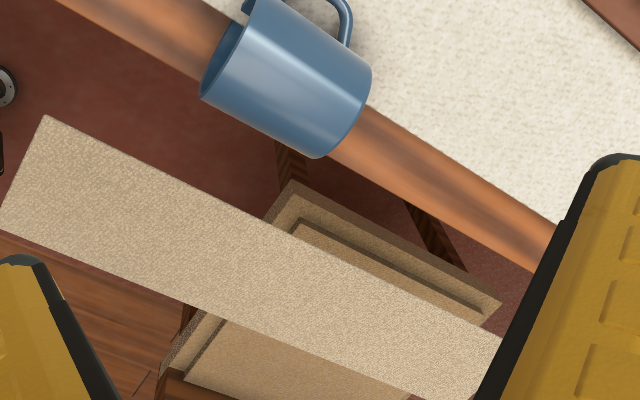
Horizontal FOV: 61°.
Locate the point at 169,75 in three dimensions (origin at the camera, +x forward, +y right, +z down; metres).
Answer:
(1.200, -0.331, -0.274)

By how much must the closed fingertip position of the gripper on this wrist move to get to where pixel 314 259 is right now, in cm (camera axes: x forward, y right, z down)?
(41.3, -0.5, 4.3)

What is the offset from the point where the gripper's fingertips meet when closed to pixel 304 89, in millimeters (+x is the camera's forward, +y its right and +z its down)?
(253, -10, -89)

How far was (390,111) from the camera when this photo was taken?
1.546 feet

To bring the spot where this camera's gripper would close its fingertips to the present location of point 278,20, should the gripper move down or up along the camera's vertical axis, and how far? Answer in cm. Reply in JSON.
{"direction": "up", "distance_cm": 13.3}

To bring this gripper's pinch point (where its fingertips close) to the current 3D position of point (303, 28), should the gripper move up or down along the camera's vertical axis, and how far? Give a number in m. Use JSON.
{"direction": "up", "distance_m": 0.132}

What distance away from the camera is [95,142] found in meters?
0.44

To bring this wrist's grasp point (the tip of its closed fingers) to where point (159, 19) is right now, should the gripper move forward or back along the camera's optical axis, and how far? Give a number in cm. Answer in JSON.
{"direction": "forward", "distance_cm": 30.1}

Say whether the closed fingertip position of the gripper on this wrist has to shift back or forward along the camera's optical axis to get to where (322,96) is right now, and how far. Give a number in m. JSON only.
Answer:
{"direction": "forward", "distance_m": 0.258}

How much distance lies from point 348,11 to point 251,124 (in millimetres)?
118

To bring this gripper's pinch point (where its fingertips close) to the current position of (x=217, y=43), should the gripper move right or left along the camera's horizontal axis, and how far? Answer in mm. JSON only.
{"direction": "left", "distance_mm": 81}

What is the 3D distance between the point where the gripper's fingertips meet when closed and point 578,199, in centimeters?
5.3

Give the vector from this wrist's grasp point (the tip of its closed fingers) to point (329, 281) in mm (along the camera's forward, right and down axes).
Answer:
(429, 10, 67)

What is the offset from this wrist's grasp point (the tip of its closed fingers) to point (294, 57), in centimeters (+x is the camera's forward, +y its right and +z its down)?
(24.6, -1.6, -10.9)

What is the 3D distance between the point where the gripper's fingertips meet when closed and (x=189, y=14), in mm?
354

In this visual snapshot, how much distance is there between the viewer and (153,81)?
3.946ft

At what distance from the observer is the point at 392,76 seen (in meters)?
0.46

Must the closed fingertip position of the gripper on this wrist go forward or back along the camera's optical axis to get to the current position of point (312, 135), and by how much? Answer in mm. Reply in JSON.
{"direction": "forward", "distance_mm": 273}

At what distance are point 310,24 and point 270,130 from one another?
0.08 metres

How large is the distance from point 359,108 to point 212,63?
4.93 inches
